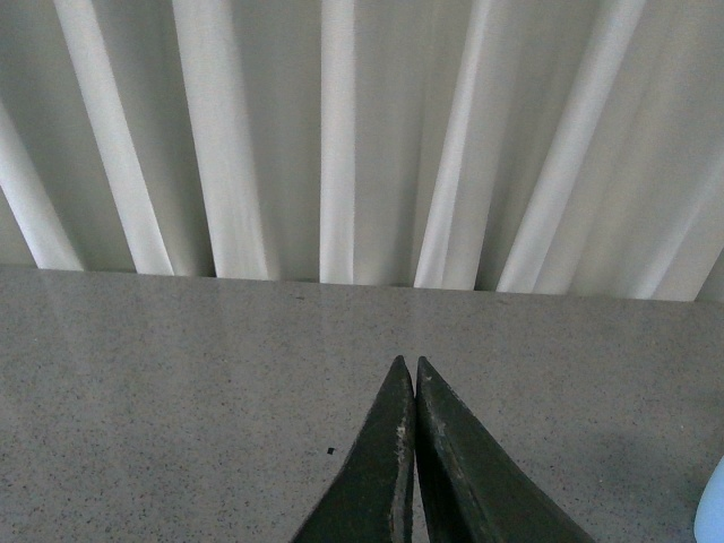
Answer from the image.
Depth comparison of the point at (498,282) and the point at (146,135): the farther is the point at (498,282).
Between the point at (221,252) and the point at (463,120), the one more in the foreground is the point at (463,120).
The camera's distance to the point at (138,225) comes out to 61.4 cm.
